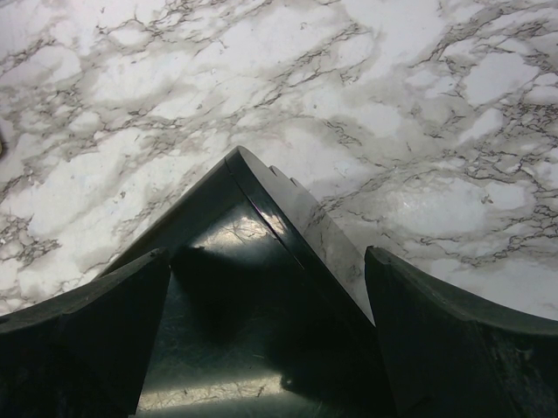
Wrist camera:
[INFO] the point at (532, 183) camera range (inches): 11
[INFO] further back: the point at (295, 157) or the point at (211, 347): point at (295, 157)
[INFO] distant one of the point at (5, 181), the point at (415, 404): point at (5, 181)
[INFO] depth of the point at (345, 170) (inches): 13
